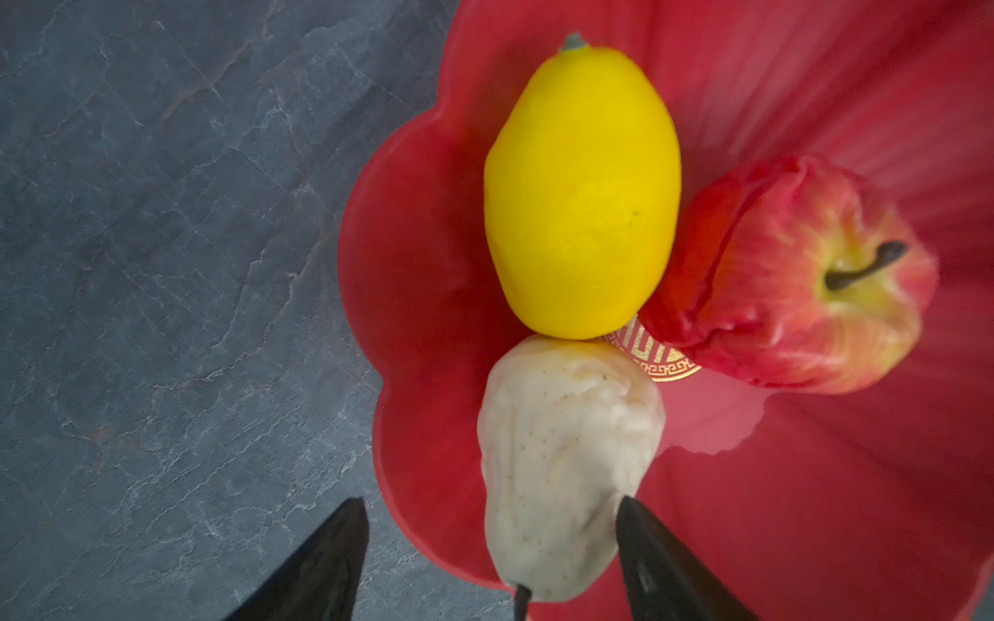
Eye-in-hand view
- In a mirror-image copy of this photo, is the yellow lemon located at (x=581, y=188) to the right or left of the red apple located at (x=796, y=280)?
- Right
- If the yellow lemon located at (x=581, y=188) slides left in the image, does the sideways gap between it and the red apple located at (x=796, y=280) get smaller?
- No
